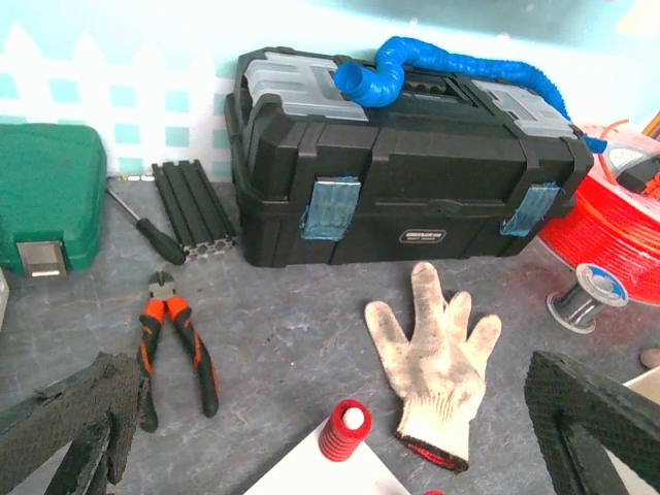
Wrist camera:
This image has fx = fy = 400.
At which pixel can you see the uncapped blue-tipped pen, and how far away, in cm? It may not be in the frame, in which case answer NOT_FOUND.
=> NOT_FOUND
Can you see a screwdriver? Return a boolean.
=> True
